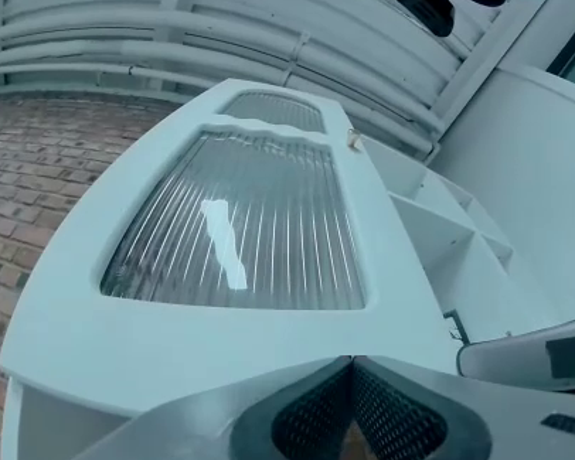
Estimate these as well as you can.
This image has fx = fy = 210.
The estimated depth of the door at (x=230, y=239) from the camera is 17 centimeters.
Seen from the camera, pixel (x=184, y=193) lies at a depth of 19 centimeters.
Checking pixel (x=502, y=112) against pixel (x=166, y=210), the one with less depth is pixel (x=166, y=210).
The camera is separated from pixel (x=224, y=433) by 5 centimeters.
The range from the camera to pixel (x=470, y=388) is 4 centimeters.
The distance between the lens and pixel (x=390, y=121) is 108 centimeters.
